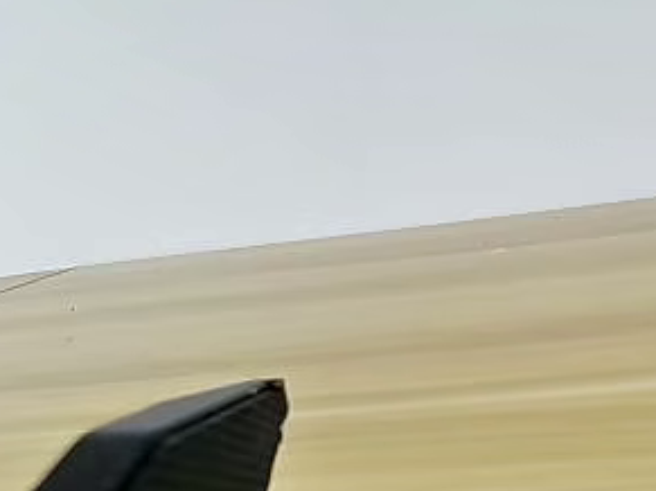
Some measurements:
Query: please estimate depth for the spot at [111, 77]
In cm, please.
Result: 66.1 cm
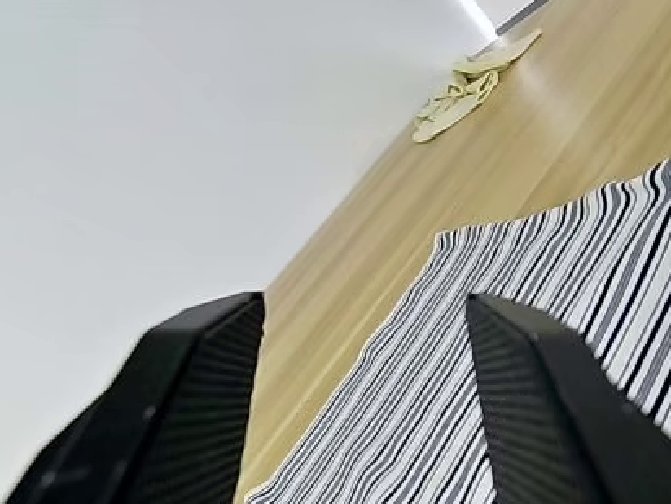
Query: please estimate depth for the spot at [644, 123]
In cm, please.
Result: 34.0 cm
